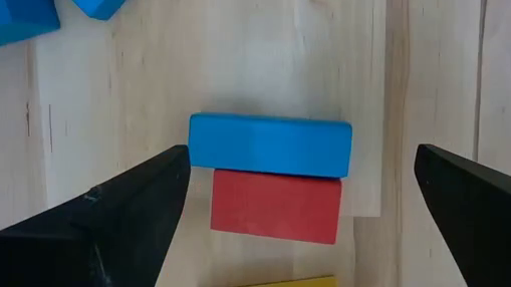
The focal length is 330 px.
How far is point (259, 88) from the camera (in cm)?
16.3
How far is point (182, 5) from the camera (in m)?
0.162
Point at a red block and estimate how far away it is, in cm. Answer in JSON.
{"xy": [279, 207], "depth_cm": 15.3}
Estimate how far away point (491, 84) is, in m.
0.156
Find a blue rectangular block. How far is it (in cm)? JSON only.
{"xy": [7, 8], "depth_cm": 14.0}
